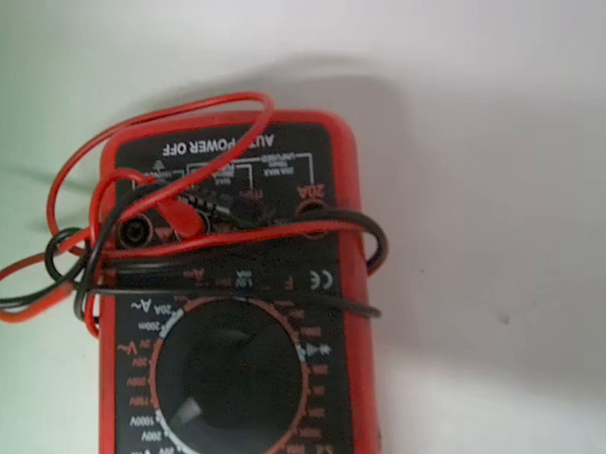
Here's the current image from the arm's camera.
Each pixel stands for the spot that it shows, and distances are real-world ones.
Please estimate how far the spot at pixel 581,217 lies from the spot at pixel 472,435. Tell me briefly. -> Looks like 81 mm.
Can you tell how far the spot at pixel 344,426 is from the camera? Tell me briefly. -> Around 147 mm.
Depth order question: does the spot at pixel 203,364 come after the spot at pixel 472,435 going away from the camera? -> No.
